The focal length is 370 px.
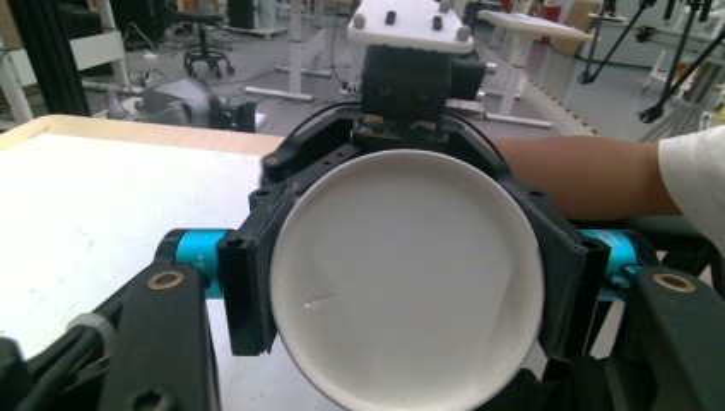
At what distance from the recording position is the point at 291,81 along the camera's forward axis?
2.612 meters

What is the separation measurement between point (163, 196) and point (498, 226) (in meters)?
0.410

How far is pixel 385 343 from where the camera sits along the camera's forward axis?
81mm

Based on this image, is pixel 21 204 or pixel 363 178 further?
pixel 21 204

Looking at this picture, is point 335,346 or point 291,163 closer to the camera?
point 335,346

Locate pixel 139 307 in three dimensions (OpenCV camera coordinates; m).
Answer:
(-0.037, 0.017, 0.060)

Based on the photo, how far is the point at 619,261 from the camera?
7.8 cm

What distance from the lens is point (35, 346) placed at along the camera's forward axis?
24.7cm

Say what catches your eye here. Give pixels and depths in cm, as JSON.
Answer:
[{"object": "cup", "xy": [406, 283], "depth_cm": 8.4}]

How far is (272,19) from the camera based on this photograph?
416.6cm

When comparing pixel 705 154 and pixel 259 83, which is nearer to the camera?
pixel 705 154

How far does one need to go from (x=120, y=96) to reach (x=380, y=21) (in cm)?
261.5

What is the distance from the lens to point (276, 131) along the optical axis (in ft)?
7.047

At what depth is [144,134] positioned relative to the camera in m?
0.560

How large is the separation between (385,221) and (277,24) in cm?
486.8

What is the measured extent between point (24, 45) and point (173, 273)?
1.428 meters

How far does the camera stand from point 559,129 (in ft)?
8.979

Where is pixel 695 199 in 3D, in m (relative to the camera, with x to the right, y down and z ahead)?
(0.312, -0.005, 0.346)
